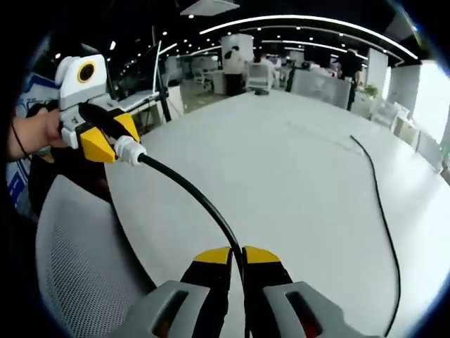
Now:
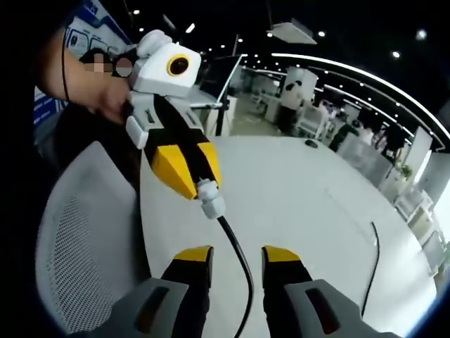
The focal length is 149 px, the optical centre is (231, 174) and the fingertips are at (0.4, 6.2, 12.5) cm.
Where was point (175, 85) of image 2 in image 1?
[90, 88]
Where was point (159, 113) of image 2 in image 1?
[82, 114]
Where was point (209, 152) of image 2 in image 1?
[124, 120]
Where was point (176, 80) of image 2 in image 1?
[89, 84]
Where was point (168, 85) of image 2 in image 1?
[84, 91]
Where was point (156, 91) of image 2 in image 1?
[78, 101]
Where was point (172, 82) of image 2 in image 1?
[87, 87]
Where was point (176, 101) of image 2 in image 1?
[96, 99]
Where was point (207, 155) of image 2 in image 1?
[123, 123]
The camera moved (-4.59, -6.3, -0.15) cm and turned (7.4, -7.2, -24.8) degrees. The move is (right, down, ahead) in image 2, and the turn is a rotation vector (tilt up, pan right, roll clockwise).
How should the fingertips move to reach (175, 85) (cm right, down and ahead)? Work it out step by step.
In image 1: (90, 88)
Lens distortion: too large to triangulate
Depth ≈ 14.6 cm
Right of the camera ≈ -6.7 cm
Down from the camera ≈ -10.7 cm
From the fingertips = (right, down, depth) - fingertips = (-6.7, -10.7, 14.6) - (0.4, 6.2, 12.5) = (-7.1, -16.9, 2.1) cm
Between the fingers? no
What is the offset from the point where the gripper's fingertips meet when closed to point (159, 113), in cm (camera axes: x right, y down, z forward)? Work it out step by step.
In image 1: (82, 114)
Lens distortion: too large to triangulate
Depth ≈ 14.3 cm
Right of the camera ≈ -8.0 cm
Down from the camera ≈ -6.9 cm
From the fingertips = (right, down, depth) - fingertips = (-8.0, -6.9, 14.3) - (0.4, 6.2, 12.5) = (-8.4, -13.1, 1.8) cm
Between the fingers? no
